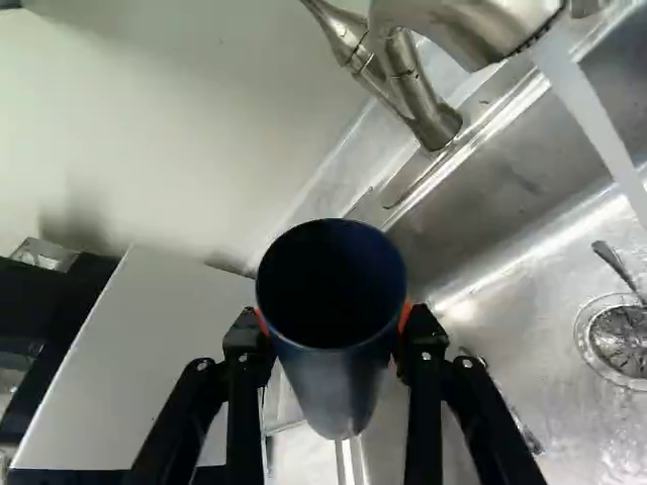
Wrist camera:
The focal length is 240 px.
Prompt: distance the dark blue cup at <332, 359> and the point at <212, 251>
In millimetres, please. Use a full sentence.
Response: The distance of the dark blue cup at <332, 359> from the point at <212, 251> is about 578 mm.

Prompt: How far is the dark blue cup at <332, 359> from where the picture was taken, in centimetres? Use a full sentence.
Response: Relative to the camera, the dark blue cup at <332, 359> sits at a depth of 9.6 cm.

